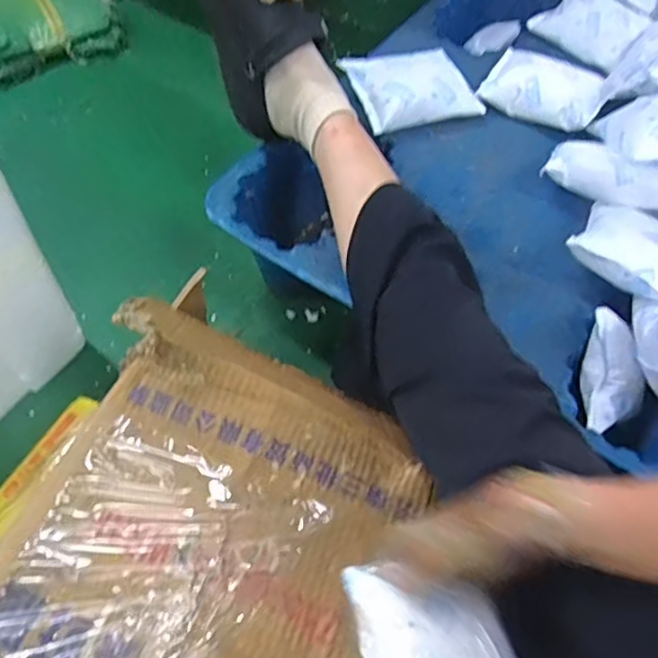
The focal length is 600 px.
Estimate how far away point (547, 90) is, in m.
0.77
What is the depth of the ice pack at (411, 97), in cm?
76.9
